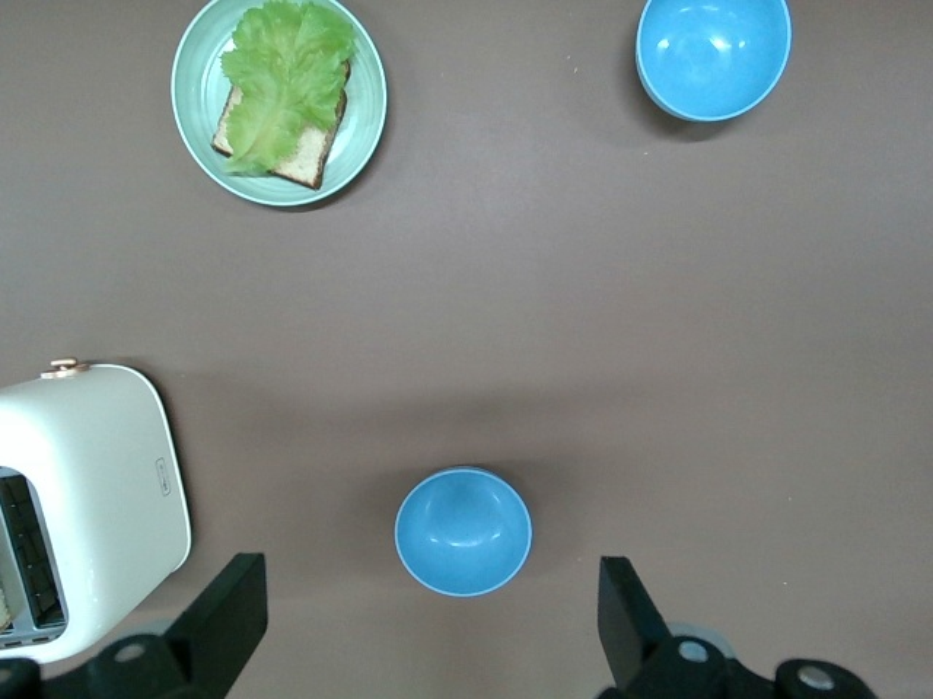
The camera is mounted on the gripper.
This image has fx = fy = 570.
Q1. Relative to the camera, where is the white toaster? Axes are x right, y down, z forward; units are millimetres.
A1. (-304, 137, 453)

